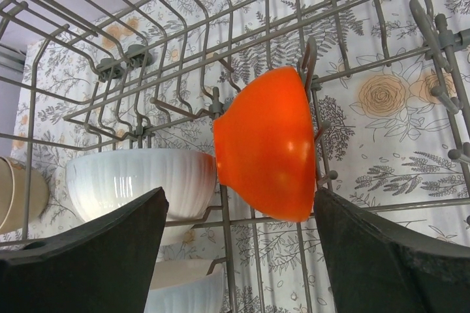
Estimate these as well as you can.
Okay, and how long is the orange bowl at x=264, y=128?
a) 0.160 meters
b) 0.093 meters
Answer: b
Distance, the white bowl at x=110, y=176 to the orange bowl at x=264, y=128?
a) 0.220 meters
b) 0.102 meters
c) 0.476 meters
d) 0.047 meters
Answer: b
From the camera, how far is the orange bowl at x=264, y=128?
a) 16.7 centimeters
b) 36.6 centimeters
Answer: a
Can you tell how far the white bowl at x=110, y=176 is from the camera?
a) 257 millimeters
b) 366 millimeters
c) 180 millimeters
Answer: c
